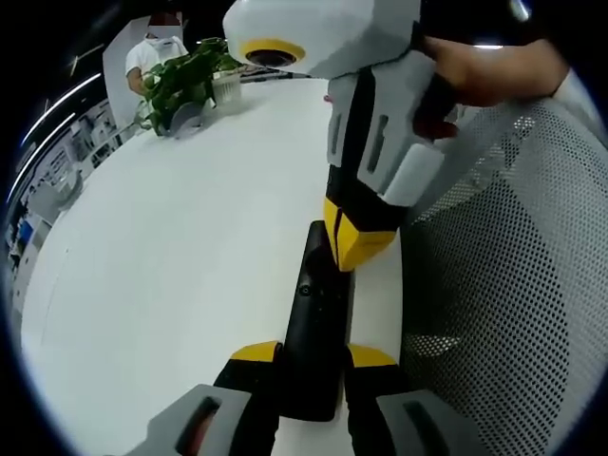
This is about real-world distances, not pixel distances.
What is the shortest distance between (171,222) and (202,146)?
0.715 ft

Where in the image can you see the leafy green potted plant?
(185, 85)

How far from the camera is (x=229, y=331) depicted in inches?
5.04

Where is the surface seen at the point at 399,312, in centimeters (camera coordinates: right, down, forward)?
(6.5, 5.2, 13.8)

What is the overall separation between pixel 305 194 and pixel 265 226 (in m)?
0.061

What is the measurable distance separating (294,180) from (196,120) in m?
0.410

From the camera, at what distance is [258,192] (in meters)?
0.221

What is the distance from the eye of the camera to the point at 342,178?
11.7 cm

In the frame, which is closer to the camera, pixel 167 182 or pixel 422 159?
pixel 422 159

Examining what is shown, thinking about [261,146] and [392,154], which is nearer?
[392,154]

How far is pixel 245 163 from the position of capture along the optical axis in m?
0.264

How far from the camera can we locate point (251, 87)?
2.747ft

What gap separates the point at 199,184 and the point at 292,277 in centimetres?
19.7

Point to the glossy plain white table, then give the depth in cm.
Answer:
[180, 256], 16.6 cm

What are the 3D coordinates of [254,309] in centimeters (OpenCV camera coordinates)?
(-4.5, 4.8, 13.9)

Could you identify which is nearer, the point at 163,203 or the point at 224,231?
the point at 224,231

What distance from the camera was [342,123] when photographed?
4.01 inches

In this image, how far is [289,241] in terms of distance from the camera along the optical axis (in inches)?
6.98

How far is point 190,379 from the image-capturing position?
101 mm
